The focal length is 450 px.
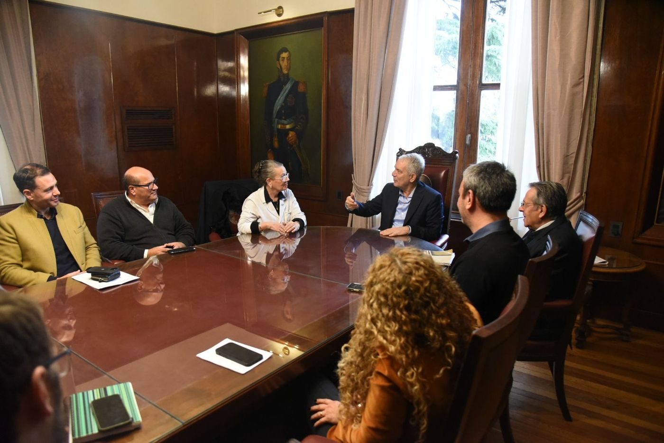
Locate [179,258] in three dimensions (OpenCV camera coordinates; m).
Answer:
(-0.81, 0.19, 2.37)

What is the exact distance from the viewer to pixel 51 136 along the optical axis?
375 cm

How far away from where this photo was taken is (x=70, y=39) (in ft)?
12.4

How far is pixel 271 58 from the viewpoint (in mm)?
4660

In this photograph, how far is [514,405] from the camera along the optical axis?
231cm

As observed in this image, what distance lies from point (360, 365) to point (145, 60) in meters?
4.23

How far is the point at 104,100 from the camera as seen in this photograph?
4.07 m

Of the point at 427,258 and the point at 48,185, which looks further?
the point at 48,185

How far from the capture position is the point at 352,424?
1122 millimetres

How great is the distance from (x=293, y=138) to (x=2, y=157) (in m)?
2.49

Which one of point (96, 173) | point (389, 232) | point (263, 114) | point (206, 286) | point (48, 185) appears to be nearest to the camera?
point (206, 286)

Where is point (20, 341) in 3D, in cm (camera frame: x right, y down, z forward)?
(-33, 13, 48)

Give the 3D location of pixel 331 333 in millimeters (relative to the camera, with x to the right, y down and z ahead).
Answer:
(-2, 381, 1523)

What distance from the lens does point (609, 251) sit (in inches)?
119

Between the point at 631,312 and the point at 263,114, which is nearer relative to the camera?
the point at 631,312

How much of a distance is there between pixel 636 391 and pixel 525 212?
1145 millimetres

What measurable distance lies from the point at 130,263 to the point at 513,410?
6.78 feet

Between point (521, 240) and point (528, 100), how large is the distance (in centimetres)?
192

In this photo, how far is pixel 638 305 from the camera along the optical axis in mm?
3113

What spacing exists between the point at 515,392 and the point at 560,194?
1.09m

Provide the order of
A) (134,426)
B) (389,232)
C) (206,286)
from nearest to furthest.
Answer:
(134,426)
(206,286)
(389,232)

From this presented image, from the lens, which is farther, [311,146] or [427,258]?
[311,146]

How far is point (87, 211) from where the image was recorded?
160 inches
